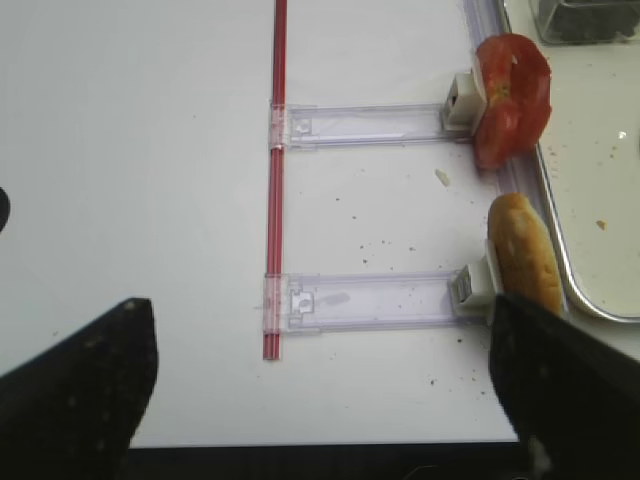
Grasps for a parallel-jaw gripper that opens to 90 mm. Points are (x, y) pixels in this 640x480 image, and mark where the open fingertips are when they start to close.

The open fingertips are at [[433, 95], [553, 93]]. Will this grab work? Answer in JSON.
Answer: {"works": true}

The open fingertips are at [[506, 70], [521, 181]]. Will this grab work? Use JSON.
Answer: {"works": false, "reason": "finger_hits_object"}

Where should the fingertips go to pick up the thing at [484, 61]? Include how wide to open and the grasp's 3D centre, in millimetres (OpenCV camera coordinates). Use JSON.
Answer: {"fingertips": [[430, 98], [558, 98]], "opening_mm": 87, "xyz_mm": [119, -82, 341]}

